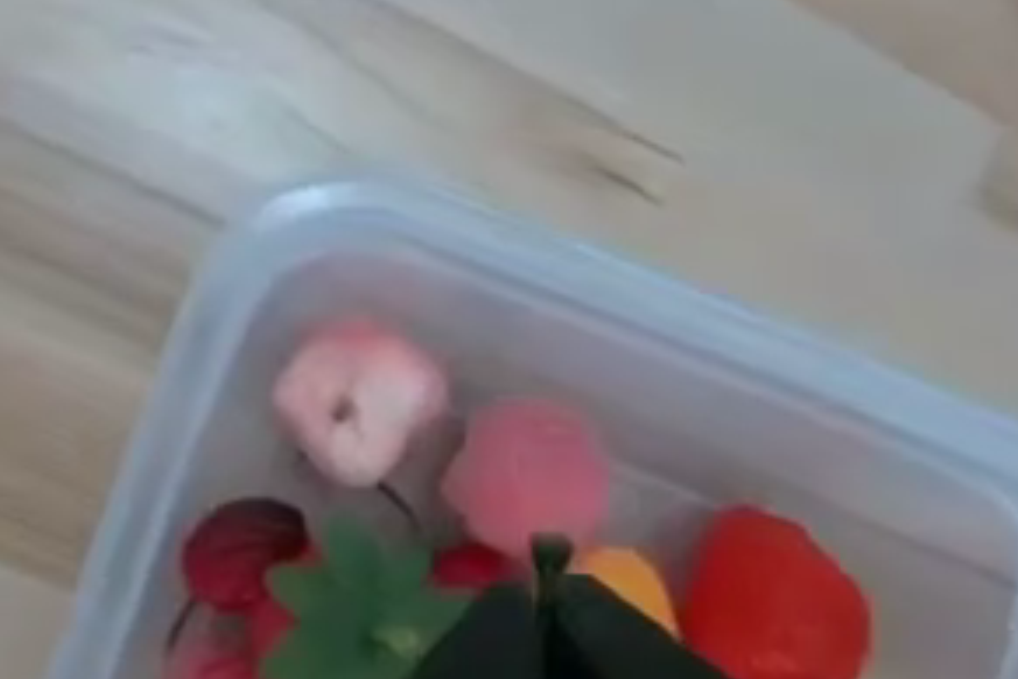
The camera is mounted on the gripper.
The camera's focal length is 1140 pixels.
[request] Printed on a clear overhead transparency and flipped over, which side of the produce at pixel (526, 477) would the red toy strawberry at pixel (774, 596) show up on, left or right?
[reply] left
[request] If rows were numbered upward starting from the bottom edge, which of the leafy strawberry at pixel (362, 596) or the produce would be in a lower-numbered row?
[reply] the leafy strawberry
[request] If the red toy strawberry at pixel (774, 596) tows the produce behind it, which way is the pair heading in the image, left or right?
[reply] right
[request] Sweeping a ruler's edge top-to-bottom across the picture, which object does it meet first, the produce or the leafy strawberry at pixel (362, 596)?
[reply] the produce
